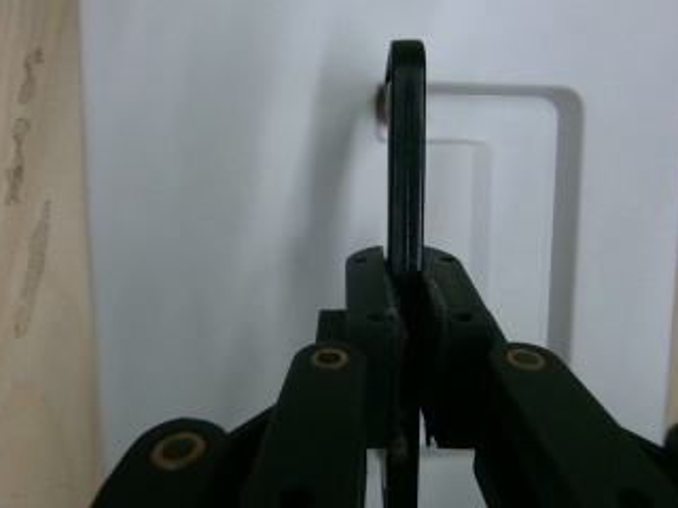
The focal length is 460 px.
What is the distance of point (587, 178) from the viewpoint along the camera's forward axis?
6.28 inches

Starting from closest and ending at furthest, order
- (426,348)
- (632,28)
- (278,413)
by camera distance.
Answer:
(278,413) < (426,348) < (632,28)

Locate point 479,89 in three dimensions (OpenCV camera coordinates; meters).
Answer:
(0.049, -0.057, 0.157)

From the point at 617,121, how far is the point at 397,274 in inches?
4.67

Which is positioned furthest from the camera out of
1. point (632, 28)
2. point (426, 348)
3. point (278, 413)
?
point (632, 28)

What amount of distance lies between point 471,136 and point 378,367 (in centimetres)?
10.8

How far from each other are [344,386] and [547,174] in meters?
0.13

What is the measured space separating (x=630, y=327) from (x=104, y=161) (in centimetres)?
19.6

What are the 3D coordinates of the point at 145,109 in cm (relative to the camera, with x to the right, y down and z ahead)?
(-6.5, -4.9, 15.7)

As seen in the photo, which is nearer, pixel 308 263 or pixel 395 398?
pixel 395 398

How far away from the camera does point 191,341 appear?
16.6cm

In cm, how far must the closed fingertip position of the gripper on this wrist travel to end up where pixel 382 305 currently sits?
3.0

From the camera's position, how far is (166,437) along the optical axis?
0.06 meters

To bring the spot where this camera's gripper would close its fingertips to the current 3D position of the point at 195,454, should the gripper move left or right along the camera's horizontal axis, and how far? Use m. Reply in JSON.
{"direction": "left", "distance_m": 0.032}

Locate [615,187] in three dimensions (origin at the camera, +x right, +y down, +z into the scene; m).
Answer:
(0.099, -0.024, 0.159)

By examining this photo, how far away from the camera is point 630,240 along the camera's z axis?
161 mm

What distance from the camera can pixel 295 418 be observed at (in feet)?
0.20

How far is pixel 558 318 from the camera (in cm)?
16.6

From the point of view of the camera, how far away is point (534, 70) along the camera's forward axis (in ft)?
0.51

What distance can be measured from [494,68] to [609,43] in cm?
4.1

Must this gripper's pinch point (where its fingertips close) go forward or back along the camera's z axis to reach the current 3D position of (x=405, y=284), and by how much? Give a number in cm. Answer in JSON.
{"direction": "back", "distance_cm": 1.9}

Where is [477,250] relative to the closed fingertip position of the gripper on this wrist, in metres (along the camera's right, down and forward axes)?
(0.036, -0.009, 0.050)

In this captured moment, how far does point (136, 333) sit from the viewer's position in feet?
0.54

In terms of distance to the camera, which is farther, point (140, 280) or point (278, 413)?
point (140, 280)

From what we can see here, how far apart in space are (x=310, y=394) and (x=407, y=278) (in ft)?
0.12

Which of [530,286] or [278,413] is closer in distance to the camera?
[278,413]

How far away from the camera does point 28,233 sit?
0.16 meters
